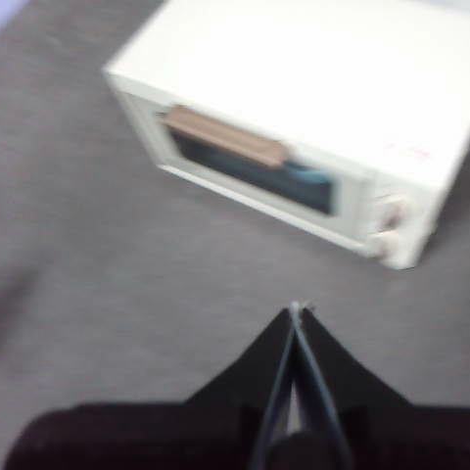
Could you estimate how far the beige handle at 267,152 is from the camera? Somewhere near 402mm.
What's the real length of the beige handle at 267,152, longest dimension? Best guess, 128mm.
